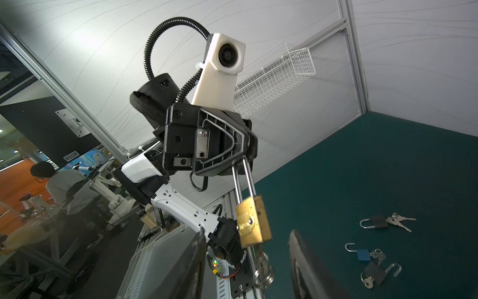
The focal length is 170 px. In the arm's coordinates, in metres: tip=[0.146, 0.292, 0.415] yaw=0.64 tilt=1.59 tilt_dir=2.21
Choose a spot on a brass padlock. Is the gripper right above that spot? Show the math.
Brass padlock: pixel (252, 222)
Spot straight below the gripper: (262, 265)
Gap right in the image ≈ 0.001 m
Gap up in the image ≈ 0.017 m
Image right, in the arm's axes = (cos(yaw), sin(yaw)) = (cos(0.64), sin(0.64)) = (0.802, 0.597)
Image up, in the arm's axes = (-sin(yaw), cos(yaw)) = (-0.597, 0.802)
Move = gap right · image right + gap up · image up = 0.001 · (0.802, 0.597) + 0.017 · (-0.597, 0.802) = (-0.009, 0.014) m
Goal = tip + move = (0.146, 0.292) + (-0.009, 0.014) = (0.137, 0.306) m
Distance to move = √((-0.009)² + 0.014²) = 0.017 m
Lined up (within 0.02 m)? 0.017 < 0.02, so yes
